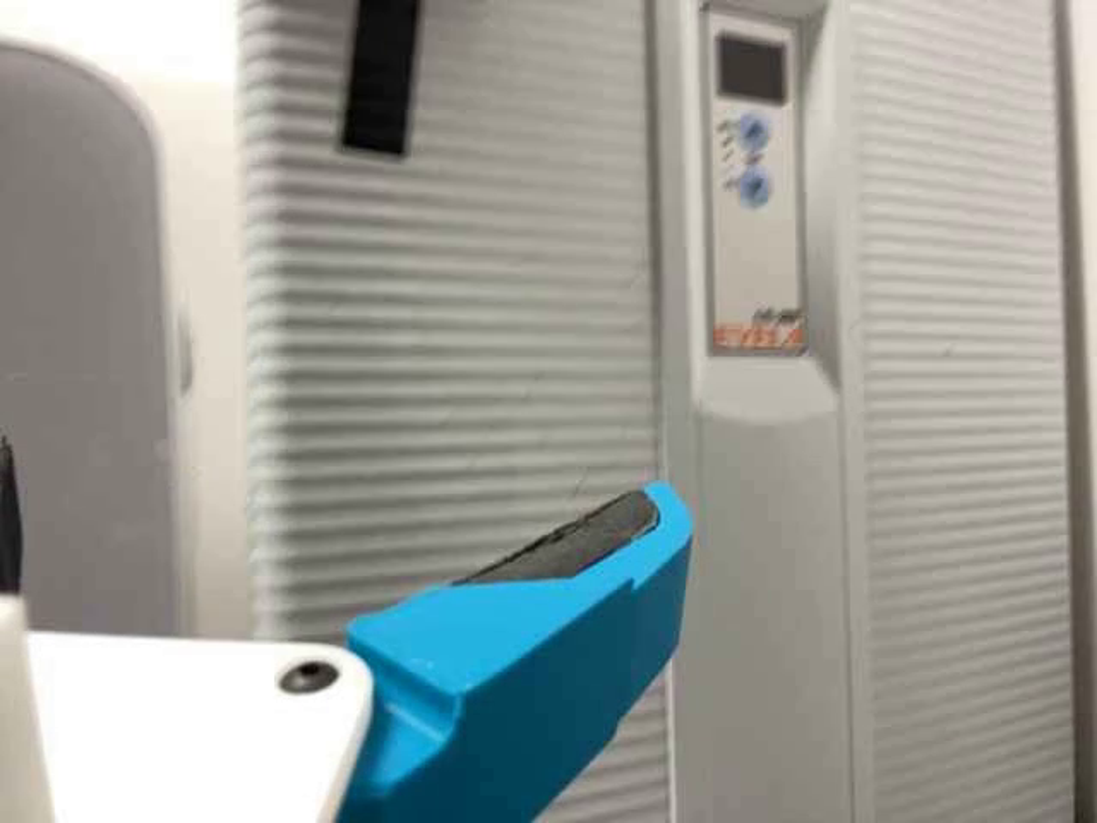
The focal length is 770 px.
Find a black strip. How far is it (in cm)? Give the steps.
Position in the image: (379, 90)
Edges: (350, 72), (411, 78)
Size in pixels = √((411 − 350)² + (78 − 72)²) = 61 px
Actual size ≈ 1.3 cm
Depth = focal length × actual size / size in pixels = 770 × 1.3 / 61 = 16.4 cm
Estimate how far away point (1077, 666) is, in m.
0.223
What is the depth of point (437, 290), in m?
0.175
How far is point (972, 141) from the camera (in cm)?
21.5
